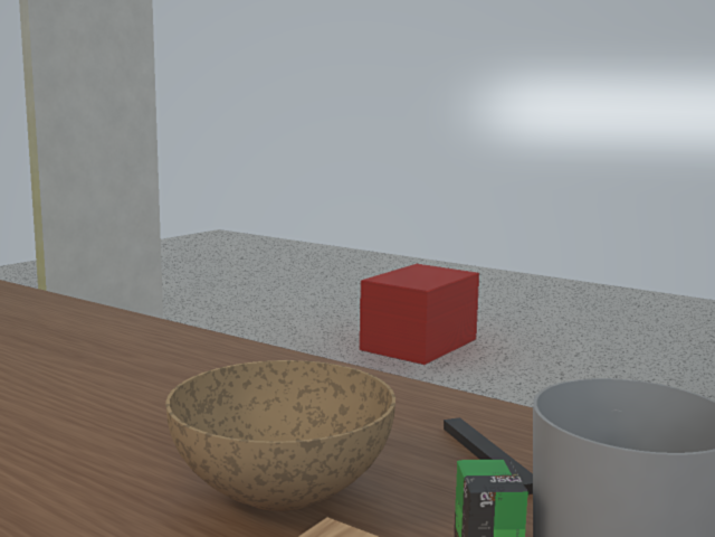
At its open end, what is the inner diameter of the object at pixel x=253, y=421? 0.107m
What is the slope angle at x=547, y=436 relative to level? 87 degrees
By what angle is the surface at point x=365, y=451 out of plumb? 14 degrees
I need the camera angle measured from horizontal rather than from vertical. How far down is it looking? 12 degrees
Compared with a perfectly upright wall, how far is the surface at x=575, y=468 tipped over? 3 degrees
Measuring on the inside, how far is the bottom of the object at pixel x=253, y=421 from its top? 0.045m
